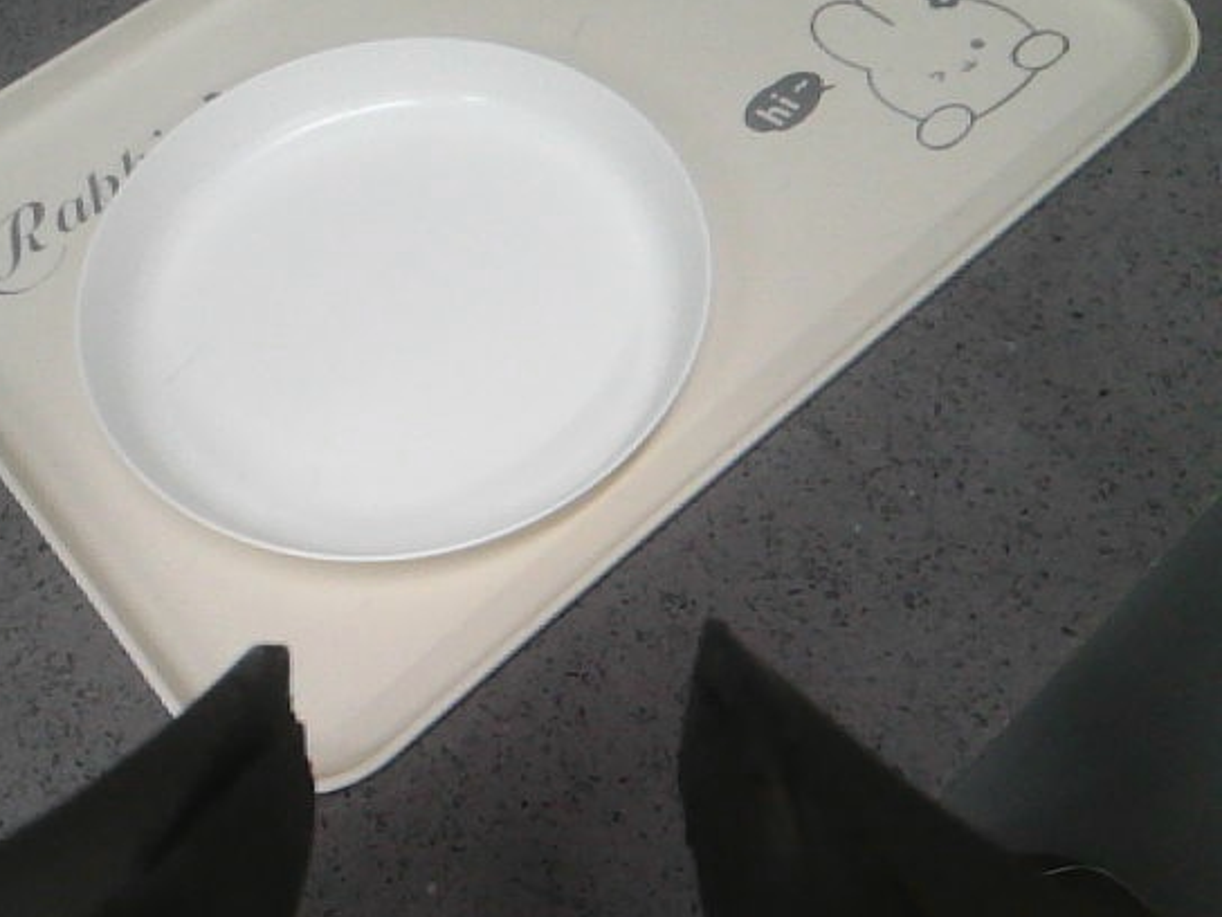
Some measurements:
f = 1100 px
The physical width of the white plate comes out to 18.4 cm.
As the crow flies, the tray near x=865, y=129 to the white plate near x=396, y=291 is 15.8 cm.
